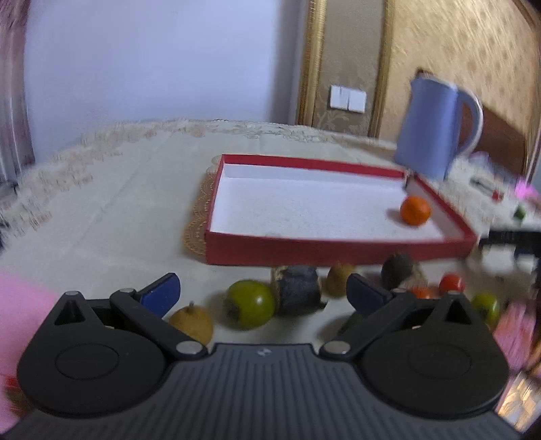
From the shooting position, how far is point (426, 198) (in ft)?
1.125

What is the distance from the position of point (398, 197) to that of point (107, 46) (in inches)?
43.33

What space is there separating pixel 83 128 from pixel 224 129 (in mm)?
716

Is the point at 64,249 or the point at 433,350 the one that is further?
the point at 64,249

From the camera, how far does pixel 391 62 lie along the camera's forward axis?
90.6 centimetres

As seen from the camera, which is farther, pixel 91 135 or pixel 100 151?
pixel 91 135

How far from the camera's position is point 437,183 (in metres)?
0.470

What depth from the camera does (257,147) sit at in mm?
503

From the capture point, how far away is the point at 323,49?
2.659 ft

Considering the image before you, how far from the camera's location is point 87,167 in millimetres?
373

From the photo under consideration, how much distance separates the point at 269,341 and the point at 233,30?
3.357 feet

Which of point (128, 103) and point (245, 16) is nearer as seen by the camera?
point (245, 16)

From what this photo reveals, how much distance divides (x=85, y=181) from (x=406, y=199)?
47.9 centimetres

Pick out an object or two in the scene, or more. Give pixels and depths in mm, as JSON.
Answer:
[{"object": "pale blue plastic kettle", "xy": [436, 129], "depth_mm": 441}, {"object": "red tray", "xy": [338, 249], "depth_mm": 206}, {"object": "small round orange fruit", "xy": [415, 211], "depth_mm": 284}]

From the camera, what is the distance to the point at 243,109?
3.163 ft

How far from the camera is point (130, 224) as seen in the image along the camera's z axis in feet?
0.823

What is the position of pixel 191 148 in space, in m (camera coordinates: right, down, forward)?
(-0.144, -0.130, 0.475)

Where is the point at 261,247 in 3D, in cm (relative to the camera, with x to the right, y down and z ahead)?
(-0.2, 2.7, 20.1)
